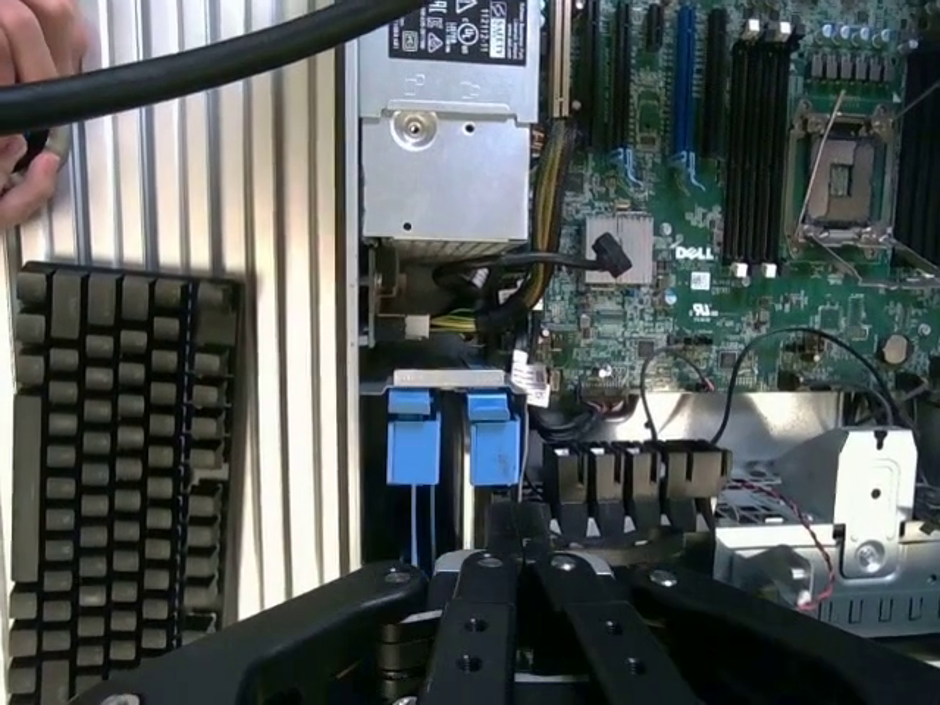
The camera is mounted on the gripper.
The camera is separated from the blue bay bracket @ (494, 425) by 238 mm.
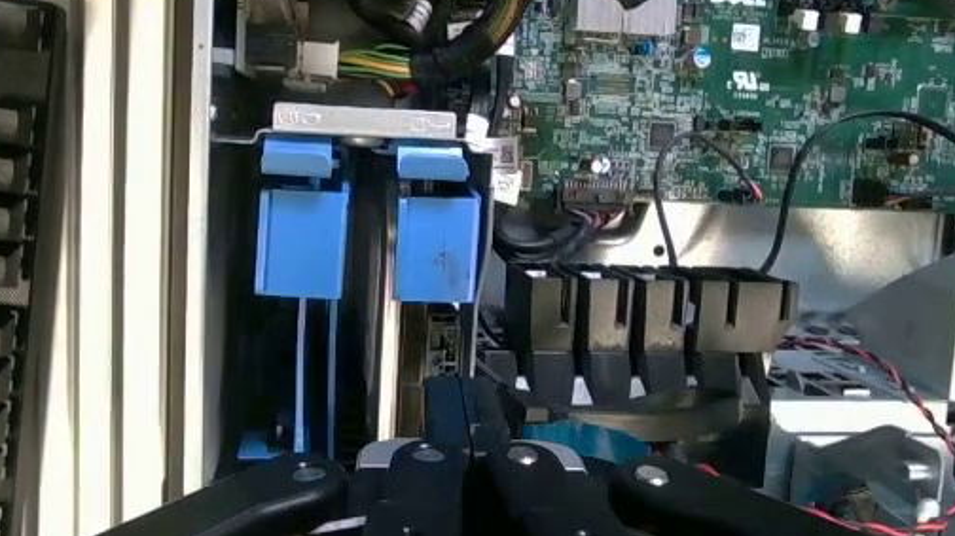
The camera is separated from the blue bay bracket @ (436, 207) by 184 mm.
